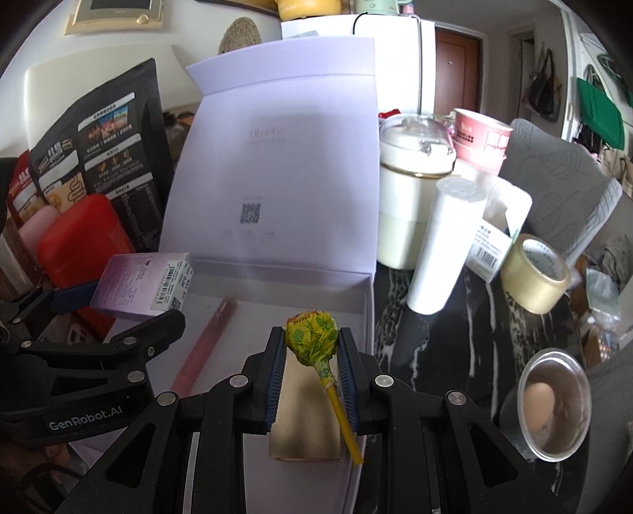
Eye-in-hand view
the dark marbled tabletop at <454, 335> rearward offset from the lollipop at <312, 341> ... 10 centimeters.
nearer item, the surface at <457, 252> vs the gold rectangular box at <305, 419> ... The gold rectangular box at <305, 419>.
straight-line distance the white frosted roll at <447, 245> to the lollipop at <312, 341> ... 13 centimeters.
